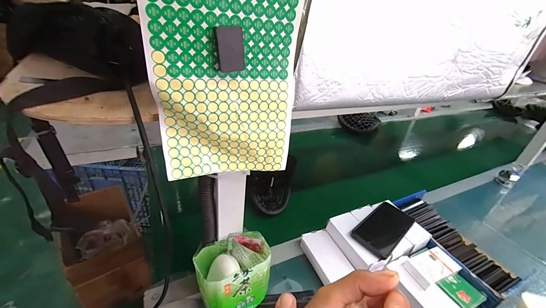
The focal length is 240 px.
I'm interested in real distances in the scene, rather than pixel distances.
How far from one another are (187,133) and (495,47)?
0.614m

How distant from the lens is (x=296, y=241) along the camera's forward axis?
0.536 metres

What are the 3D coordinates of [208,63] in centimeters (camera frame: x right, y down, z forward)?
(-6.2, -8.8, 22.9)

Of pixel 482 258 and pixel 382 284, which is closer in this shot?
pixel 382 284

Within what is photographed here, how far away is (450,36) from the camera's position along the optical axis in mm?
410

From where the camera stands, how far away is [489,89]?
550mm

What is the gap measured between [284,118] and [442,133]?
2376mm

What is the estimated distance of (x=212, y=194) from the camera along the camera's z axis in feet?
1.074

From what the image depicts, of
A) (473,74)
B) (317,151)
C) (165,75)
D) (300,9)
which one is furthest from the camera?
(317,151)

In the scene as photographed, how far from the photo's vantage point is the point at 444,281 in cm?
46.8

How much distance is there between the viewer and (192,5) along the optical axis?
0.656 feet

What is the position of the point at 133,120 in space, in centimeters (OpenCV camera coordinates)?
(-14.6, -3.5, 24.9)

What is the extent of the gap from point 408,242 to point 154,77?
0.550 m

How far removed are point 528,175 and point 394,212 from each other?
175.0cm

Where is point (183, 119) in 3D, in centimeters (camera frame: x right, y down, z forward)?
(-9.4, -3.6, 24.8)

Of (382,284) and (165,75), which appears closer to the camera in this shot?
(382,284)

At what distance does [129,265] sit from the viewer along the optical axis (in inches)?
38.39

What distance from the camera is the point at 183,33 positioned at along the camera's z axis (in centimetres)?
20.8

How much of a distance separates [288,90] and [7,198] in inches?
85.72

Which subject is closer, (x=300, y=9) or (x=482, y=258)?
(x=300, y=9)

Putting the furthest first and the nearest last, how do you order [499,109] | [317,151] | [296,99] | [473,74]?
[499,109], [317,151], [473,74], [296,99]

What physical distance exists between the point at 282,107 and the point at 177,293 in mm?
377

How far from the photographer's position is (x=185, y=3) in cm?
19.8
